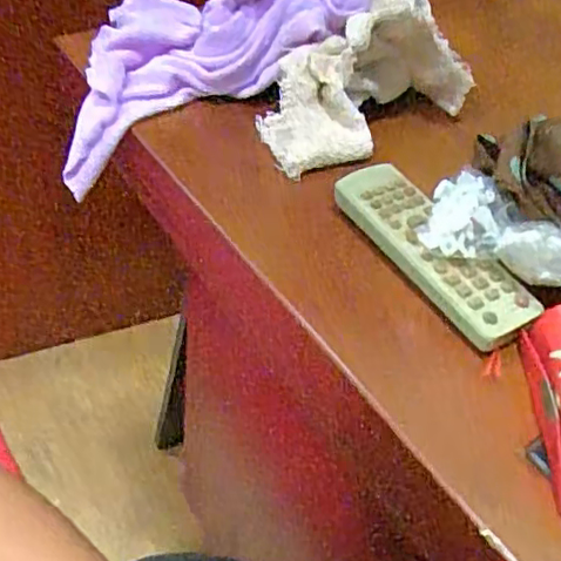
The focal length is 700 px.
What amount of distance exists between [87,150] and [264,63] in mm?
125

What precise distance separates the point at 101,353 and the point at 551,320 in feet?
3.439

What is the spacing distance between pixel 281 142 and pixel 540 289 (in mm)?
163

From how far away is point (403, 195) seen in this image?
0.373 meters

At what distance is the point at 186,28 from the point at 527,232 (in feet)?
0.860

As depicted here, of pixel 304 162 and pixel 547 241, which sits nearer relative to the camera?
pixel 547 241

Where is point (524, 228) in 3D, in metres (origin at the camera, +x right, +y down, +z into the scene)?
(0.114, -0.024, 0.328)

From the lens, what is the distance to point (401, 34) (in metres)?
0.399

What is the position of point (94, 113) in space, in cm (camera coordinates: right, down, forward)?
(-11.5, -10.3, 42.9)

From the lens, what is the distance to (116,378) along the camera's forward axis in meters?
1.232

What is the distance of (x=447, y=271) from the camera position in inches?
13.37

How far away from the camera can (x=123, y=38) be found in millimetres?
461

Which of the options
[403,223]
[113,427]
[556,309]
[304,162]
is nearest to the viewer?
[556,309]

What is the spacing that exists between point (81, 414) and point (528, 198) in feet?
3.314

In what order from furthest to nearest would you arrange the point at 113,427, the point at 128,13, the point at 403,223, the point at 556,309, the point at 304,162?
the point at 113,427, the point at 128,13, the point at 304,162, the point at 403,223, the point at 556,309

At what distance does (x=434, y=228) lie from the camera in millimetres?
341

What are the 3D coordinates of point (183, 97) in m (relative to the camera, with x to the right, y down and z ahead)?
(-0.063, -0.118, 0.449)

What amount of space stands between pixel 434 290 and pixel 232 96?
19.9cm

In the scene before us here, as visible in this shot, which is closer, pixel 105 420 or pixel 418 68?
pixel 418 68

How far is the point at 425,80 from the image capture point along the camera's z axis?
0.453 metres

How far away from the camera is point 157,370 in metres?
1.233

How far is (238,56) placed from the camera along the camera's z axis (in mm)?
443

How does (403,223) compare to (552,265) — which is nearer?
(552,265)
